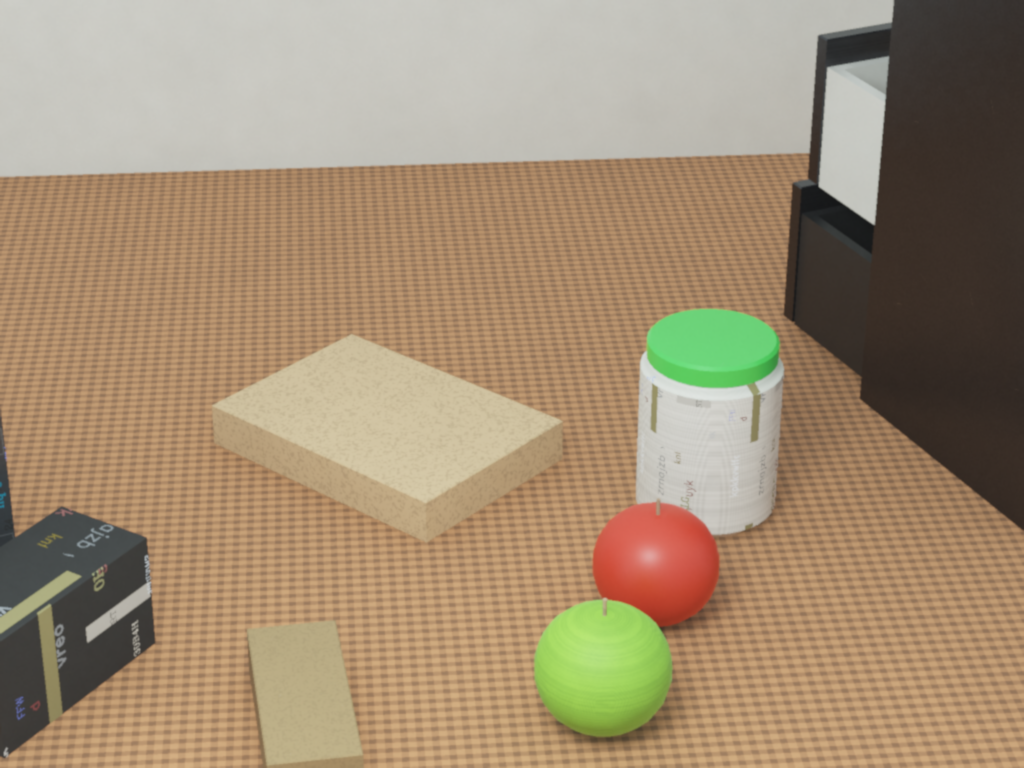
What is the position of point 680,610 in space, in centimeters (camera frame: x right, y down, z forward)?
(9.8, 13.2, 137.8)

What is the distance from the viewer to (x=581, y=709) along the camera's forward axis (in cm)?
127.9

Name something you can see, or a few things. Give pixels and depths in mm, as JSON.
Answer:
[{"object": "jar", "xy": [711, 417], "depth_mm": 1445}]

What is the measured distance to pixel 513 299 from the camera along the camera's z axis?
70.29 inches

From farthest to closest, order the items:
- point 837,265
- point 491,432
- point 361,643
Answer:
point 837,265
point 491,432
point 361,643

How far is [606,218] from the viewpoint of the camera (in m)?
1.914

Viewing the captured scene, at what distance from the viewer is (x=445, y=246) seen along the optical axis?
1.866 m

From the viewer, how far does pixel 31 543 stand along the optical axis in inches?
52.96

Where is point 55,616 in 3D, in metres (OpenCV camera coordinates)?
(-0.250, 0.127, 1.298)

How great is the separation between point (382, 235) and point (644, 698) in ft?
2.266

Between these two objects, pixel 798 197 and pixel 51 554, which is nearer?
pixel 51 554

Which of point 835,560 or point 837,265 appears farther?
point 837,265

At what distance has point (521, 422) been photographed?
1.559 meters

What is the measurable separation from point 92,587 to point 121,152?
73.4 cm

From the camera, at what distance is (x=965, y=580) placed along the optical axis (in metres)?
1.452

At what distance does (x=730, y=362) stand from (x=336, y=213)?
22.34 inches

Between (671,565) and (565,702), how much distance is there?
0.125 m

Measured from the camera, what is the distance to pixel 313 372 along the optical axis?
161.8 cm
